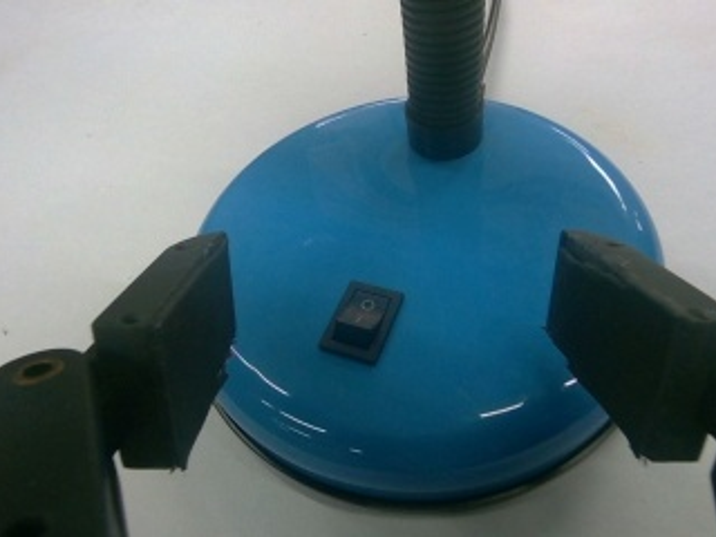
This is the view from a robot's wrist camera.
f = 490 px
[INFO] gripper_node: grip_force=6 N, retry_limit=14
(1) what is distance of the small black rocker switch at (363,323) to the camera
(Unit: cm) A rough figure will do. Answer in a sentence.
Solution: The small black rocker switch at (363,323) is at a depth of 12 centimetres.
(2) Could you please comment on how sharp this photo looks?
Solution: The photo is slightly soft and grainy, but the main objects are still easy to make out.
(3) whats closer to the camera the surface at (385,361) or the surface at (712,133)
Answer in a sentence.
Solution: Of the two, the surface at (385,361) and the surface at (712,133), the one nearest the camera is the surface at (385,361).
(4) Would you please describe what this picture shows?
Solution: A round, glossy blue base with a black rocker switch and a dark ribbed neck stands on a whitish surface, with two dark gripper fingers on either side.
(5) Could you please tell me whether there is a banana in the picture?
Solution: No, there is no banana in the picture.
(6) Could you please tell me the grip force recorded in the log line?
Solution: 6 N
